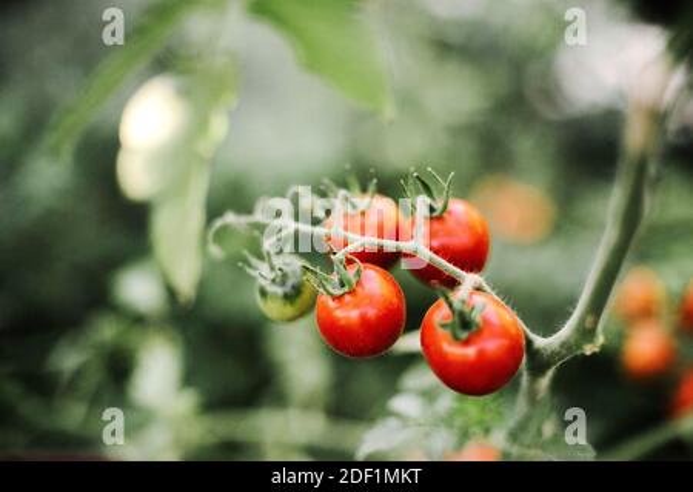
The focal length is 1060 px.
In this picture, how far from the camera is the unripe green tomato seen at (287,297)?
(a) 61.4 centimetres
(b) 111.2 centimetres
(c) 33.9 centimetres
c
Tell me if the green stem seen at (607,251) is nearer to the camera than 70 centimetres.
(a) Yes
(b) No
a
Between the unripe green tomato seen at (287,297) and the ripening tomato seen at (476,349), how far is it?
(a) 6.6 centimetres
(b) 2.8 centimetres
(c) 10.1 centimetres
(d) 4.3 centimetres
a
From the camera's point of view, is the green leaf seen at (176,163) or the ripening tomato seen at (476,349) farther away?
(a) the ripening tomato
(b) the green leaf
b
